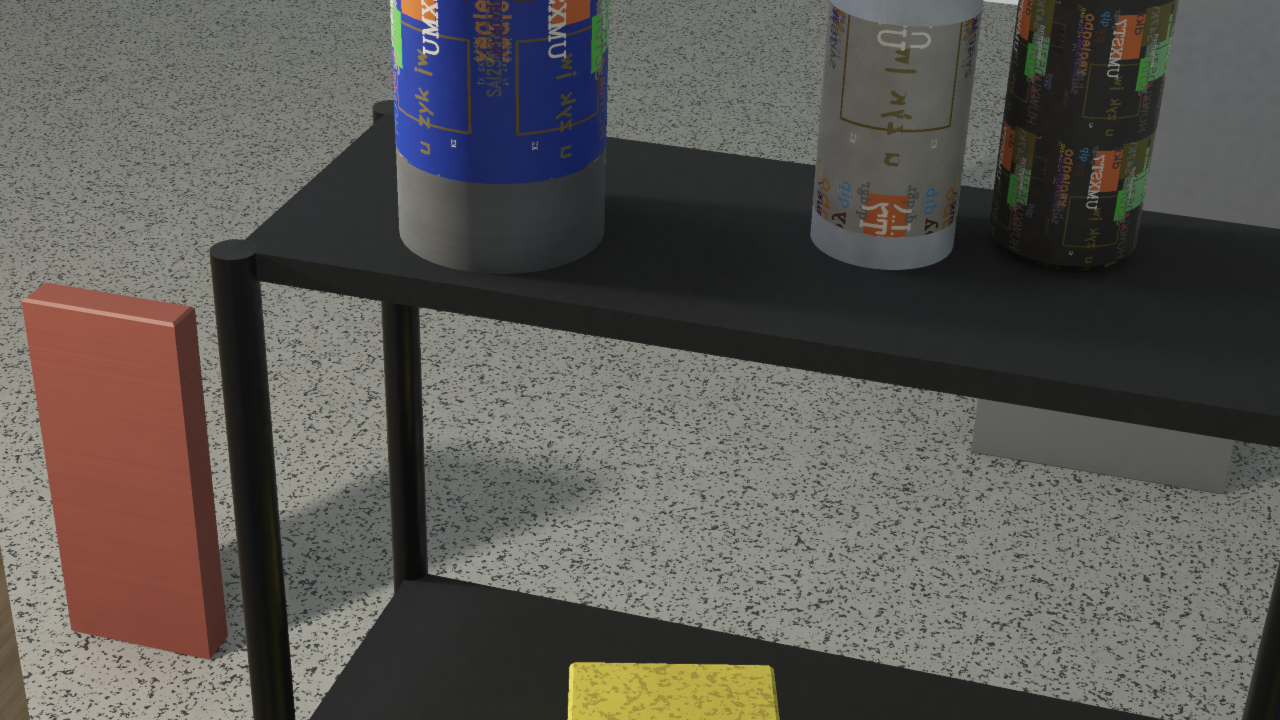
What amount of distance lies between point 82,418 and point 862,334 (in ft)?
6.384

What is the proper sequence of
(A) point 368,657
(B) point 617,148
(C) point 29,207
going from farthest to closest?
1. (C) point 29,207
2. (A) point 368,657
3. (B) point 617,148

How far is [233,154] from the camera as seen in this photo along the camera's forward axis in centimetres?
420.3

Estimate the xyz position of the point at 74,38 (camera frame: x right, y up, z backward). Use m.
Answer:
(-1.471, 0.837, -4.835)

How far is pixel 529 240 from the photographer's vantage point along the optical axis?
75.6 cm

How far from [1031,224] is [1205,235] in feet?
0.319

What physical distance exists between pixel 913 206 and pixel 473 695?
36.7cm

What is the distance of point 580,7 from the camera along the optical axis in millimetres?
721

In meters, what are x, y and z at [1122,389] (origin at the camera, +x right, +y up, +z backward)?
(0.180, -0.011, -0.692)

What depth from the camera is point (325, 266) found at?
76.4 centimetres

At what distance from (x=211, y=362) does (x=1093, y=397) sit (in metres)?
2.841

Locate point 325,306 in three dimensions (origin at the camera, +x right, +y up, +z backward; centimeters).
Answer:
(-60.5, 10.3, -357.5)

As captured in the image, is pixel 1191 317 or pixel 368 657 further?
pixel 368 657

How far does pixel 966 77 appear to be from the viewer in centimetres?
74.6

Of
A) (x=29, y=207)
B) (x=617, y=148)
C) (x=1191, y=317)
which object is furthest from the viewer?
(x=29, y=207)

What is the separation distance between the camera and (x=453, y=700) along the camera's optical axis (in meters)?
0.955

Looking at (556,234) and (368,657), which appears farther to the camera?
(368,657)

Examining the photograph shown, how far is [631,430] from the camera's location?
3208 mm

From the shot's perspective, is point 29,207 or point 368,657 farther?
point 29,207

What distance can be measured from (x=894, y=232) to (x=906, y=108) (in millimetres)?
54

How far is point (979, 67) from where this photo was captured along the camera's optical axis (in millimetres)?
4836

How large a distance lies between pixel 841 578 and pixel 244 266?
85.17 inches

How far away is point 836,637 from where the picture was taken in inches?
106.99
